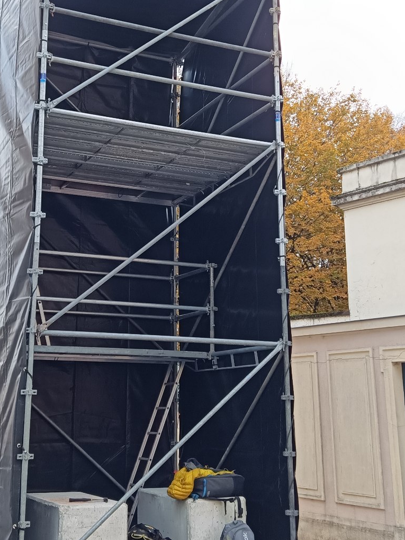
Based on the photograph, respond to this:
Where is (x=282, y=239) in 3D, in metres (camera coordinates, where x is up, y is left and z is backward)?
(0.28, -0.73, -7.21)

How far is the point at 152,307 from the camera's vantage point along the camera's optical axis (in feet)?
29.3

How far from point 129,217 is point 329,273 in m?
14.9

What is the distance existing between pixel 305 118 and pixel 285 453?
19330 mm

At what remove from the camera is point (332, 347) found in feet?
33.1

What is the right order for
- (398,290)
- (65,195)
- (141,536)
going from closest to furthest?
(141,536) < (65,195) < (398,290)

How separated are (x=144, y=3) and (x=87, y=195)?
7.39 ft

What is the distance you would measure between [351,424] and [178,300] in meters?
2.63

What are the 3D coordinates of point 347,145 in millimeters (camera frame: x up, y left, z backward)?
(3917, -4509, -24591)

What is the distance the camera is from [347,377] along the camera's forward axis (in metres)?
9.86

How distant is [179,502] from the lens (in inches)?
284

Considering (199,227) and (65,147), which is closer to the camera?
(65,147)

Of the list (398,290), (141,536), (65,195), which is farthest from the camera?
(398,290)

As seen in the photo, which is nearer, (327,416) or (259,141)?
(259,141)

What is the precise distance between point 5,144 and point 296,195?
57.6 feet

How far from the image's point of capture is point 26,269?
627 centimetres

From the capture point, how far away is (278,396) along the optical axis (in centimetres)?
733

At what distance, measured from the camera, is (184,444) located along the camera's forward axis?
28.8ft

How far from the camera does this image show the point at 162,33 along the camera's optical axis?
7361mm

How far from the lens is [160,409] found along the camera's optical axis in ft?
29.5

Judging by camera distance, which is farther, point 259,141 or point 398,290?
point 398,290

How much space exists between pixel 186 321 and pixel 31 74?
12.3 ft

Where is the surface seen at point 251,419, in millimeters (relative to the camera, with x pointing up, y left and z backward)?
(-1438, -466, -7769)
